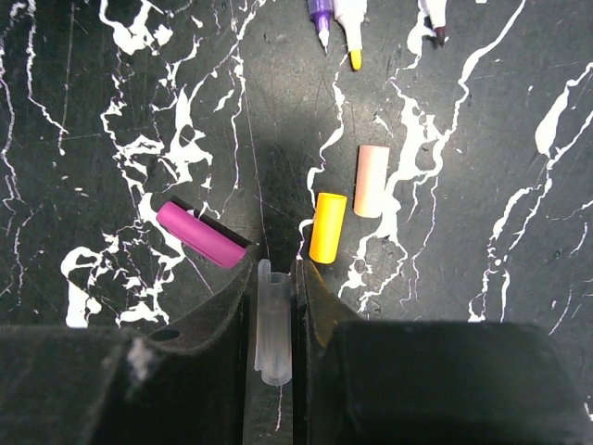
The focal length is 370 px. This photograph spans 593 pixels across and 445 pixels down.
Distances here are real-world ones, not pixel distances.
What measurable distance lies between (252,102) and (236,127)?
1.3 cm

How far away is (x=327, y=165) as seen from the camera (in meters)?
0.163

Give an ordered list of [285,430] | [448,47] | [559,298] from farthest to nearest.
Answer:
[285,430] → [559,298] → [448,47]

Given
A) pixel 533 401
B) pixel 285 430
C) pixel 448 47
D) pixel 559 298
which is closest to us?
pixel 533 401

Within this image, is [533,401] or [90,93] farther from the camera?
[90,93]

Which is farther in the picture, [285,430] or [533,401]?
[285,430]

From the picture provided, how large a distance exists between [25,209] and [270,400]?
0.511 ft

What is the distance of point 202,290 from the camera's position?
0.590 feet

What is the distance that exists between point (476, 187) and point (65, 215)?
0.192 m

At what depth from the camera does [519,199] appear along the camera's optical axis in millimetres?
165

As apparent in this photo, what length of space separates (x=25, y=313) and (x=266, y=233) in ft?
0.436

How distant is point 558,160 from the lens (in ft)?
0.525

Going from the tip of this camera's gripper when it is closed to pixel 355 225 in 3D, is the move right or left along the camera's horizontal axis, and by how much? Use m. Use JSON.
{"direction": "right", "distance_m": 0.035}

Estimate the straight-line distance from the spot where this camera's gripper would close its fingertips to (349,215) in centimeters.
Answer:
4.3

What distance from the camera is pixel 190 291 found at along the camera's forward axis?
180mm

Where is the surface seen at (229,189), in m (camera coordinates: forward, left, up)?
(0.167, 0.031, 0.017)

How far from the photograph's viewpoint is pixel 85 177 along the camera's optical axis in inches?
6.56

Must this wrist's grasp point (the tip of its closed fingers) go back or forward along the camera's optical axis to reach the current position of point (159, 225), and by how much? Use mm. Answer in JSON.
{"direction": "forward", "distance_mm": 22}

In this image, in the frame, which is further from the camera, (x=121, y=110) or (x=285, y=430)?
(x=285, y=430)

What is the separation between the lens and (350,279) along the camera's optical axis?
0.579 feet

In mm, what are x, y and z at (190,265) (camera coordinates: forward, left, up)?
(177, 52, -19)

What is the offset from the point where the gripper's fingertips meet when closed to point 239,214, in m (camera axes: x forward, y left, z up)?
(0.020, 0.019, 0.022)

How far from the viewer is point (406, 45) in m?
0.149

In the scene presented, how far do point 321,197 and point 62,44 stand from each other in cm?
12.8

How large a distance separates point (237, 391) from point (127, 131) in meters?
0.132

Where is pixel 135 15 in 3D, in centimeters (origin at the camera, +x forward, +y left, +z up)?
(14.9, 6.7, 8.7)

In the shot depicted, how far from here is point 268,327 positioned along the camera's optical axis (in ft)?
0.432
